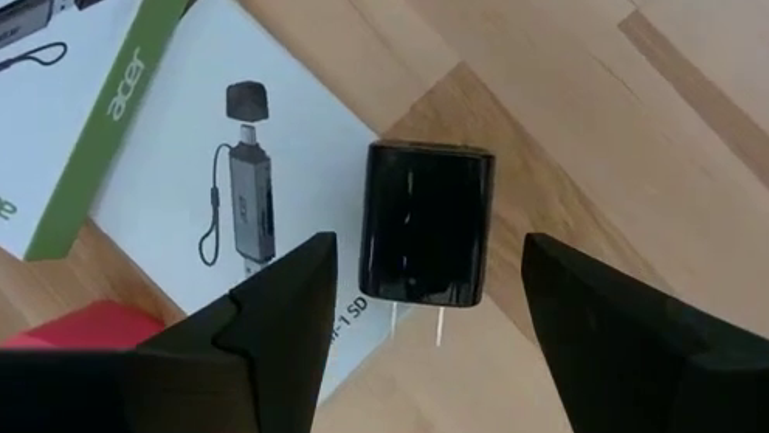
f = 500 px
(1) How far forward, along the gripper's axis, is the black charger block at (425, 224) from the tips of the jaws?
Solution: 1.3cm.
